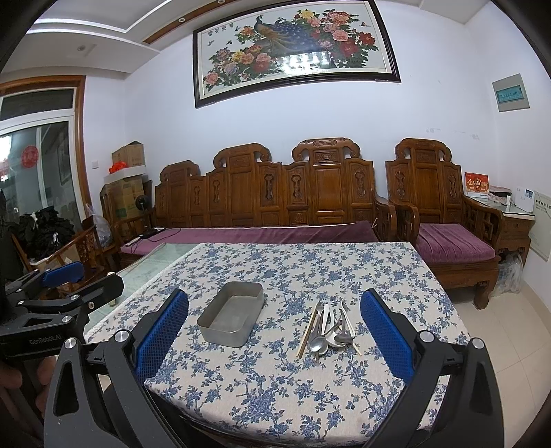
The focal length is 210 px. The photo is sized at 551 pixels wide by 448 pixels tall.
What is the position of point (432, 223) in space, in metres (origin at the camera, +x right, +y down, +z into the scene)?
(1.214, -0.073, 1.304)

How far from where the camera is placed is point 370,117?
1.331 m

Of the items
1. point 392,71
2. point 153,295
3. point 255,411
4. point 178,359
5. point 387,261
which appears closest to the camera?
point 255,411

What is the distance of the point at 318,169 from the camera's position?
1543 mm

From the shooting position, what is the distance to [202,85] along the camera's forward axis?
5.136 feet

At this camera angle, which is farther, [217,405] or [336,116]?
[336,116]

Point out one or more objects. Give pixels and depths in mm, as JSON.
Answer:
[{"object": "blue-flowered tablecloth", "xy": [303, 262], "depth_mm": 811}, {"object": "empty rectangular metal tin", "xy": [231, 317], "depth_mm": 547}]

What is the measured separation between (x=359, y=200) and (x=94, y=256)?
2.081 m

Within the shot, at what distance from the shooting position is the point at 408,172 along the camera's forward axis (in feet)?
4.366

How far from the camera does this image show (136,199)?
1.854 meters

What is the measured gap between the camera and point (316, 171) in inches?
60.93

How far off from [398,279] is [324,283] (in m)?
0.253

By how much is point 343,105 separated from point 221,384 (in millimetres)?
1762

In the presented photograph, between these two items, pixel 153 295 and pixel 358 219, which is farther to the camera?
pixel 358 219

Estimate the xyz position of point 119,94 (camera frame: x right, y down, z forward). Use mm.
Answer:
(-2020, -1802, 1752)

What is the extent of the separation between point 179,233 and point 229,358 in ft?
5.113

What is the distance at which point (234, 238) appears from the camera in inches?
58.60

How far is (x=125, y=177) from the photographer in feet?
5.668
